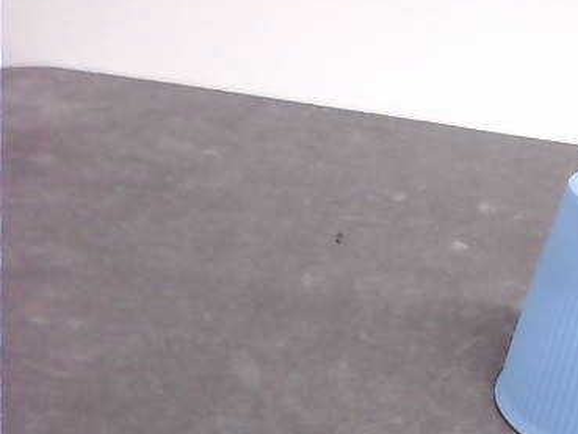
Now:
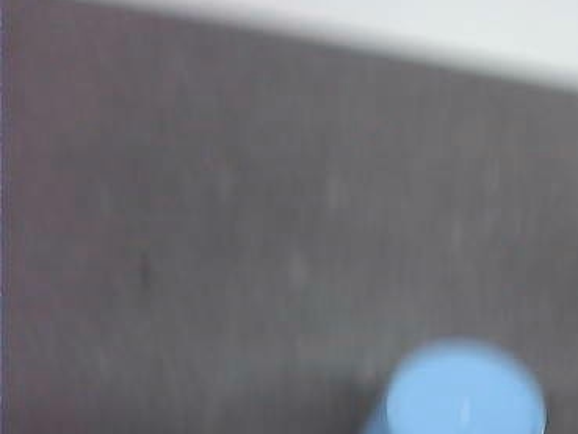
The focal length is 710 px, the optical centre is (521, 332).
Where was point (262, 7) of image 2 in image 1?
[423, 112]
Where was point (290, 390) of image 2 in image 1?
[460, 312]
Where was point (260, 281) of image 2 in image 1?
[430, 251]
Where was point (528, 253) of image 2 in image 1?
out of view
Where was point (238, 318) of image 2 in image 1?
[414, 270]
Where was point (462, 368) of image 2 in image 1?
out of view
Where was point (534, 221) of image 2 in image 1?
out of view
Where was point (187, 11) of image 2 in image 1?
[365, 119]
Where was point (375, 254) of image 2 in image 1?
[523, 243]
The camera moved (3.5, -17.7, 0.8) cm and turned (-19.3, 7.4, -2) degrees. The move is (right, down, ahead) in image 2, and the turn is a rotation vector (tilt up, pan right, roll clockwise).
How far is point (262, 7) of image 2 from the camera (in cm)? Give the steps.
Same point in image 1: (423, 112)
Lens distortion: small
Without the rotation = (423, 112) rotated by (19.3, -7.4, 2) degrees = (312, -213)
Shift in y = -213 - 7 = -220 px
Pixels from centre = -213 - 332 = -545 px
Depth = (focal length × move down - pixels from centre × move ahead) / shift = (710 × (-17.7) - (-545) × 0.8) / (-220) = (-12567 - (-436)) / (-220) = -12131 / (-220) = 55.1 cm
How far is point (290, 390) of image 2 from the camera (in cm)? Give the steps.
Same point in image 1: (460, 312)
Lens distortion: small
Without the rotation = (460, 312) rotated by (19.3, -7.4, 2) degrees = (363, 53)
Shift in y = 53 - 390 = -337 px
Pixels from centre = 53 - 332 = -279 px
Depth = (focal length × move down - pixels from centre × move ahead) / shift = (710 × (-17.7) - (-279) × 0.8) / (-337) = (-12567 - (-223.2)) / (-337) = -12343.8 / (-337) = 36.6 cm
